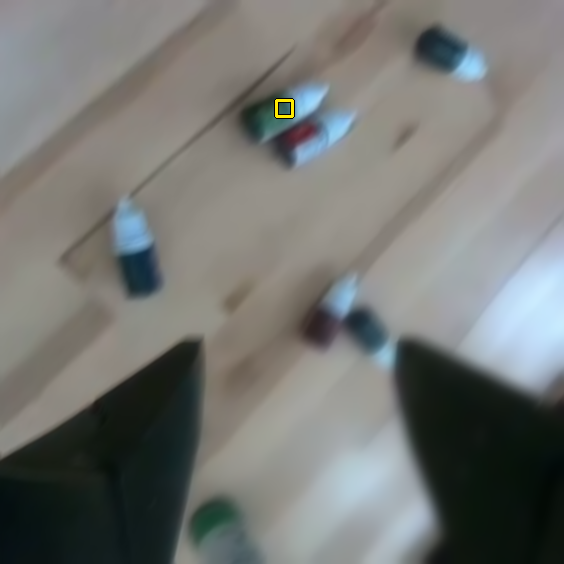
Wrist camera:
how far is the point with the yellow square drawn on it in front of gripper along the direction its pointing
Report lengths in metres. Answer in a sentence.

The fingertips would draw level with the point with the yellow square drawn on it after a forward move of 0.184 m.

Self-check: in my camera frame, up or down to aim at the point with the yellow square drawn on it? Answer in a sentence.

To be aimed dead at the point with the yellow square drawn on it, I should move in my camera view up.

